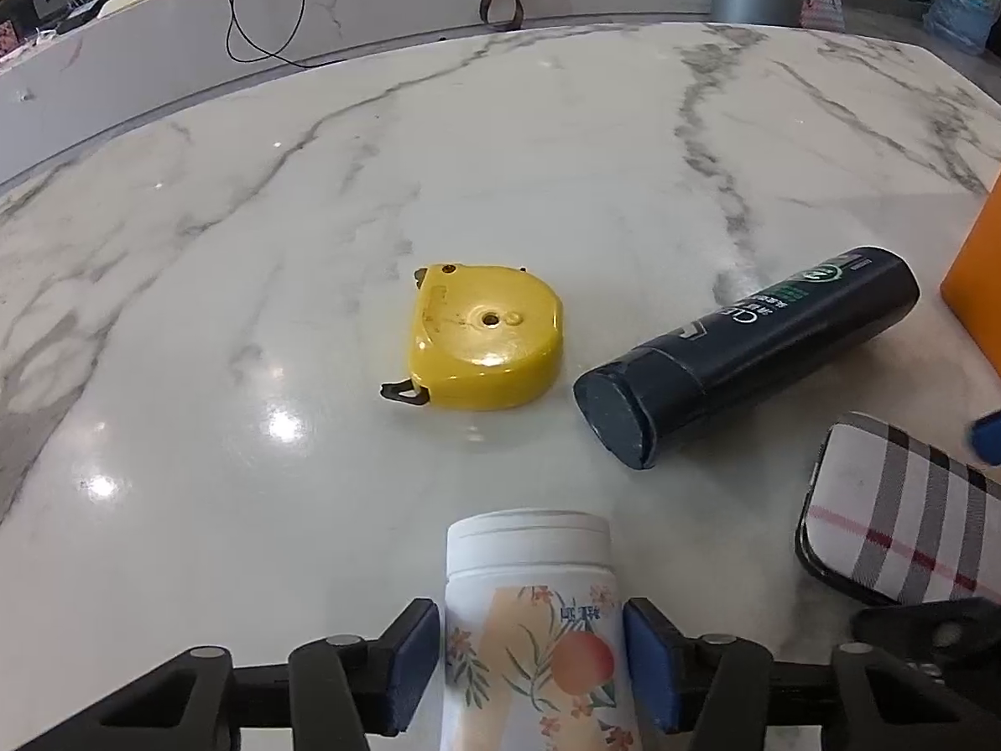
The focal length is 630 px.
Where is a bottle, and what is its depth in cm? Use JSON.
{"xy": [537, 702], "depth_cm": 12.1}
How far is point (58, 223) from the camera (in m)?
0.274
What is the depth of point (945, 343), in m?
0.218
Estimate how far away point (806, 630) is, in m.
0.161
